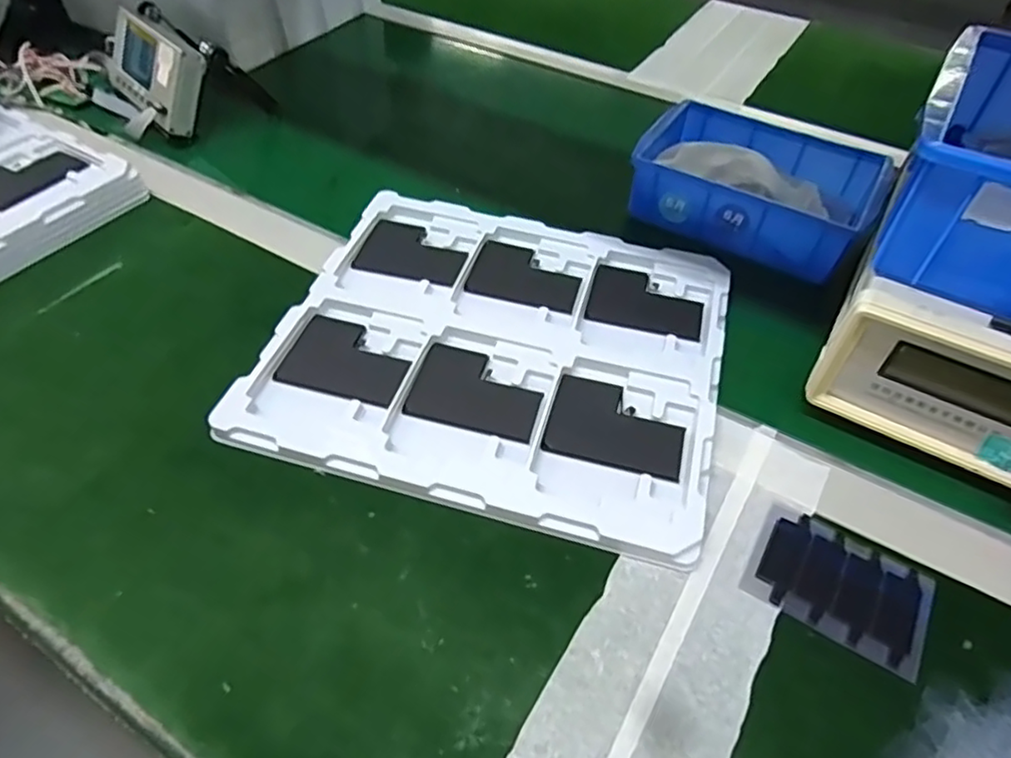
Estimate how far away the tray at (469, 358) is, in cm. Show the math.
Opposite edges: (212, 407), (703, 539)
Real size: about 37.8 cm
Size in the image = sqrt((703 - 212)^2 + (539 - 407)^2) = 508 px
Focal length: about 630 px
Distance = focal length * real size / size in the image = 630 * 37.8 / 508 = 46.9 cm
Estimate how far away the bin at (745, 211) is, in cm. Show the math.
Opposite edges: (631, 154), (873, 223)
Real size: about 22.6 cm
Size in the image = sqrt((873 - 631)^2 + (223 - 154)^2) = 252 px
Distance = focal length * real size / size in the image = 630 * 22.6 / 252 = 56.5 cm
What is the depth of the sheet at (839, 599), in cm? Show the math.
Opposite edges: (764, 546), (926, 634)
Real size: about 10.6 cm
Size in the image = sqrt((926 - 764)^2 + (634 - 546)^2) = 184 px
Distance = focal length * real size / size in the image = 630 * 10.6 / 184 = 36.3 cm
